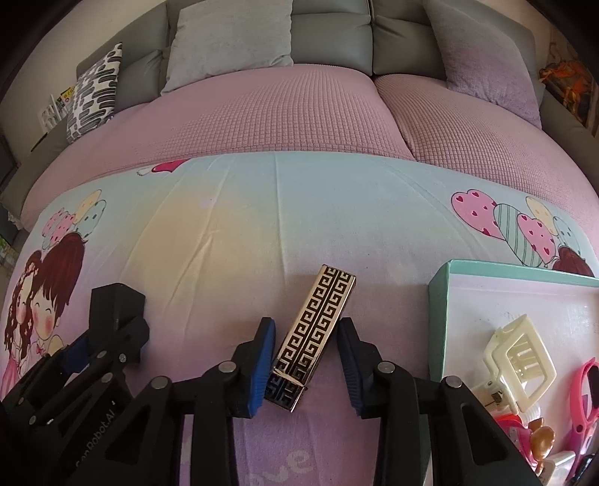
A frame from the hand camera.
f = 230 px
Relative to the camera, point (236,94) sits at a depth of 325mm.
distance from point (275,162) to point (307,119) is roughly 120mm
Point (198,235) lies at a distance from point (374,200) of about 136mm.
